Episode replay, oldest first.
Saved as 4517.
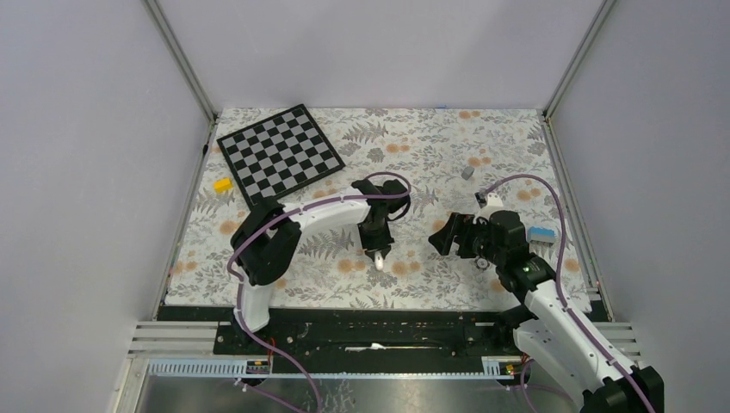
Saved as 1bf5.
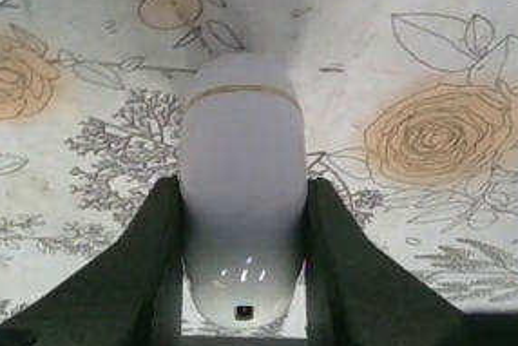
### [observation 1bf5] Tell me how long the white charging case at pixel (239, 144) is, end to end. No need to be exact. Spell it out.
two inches

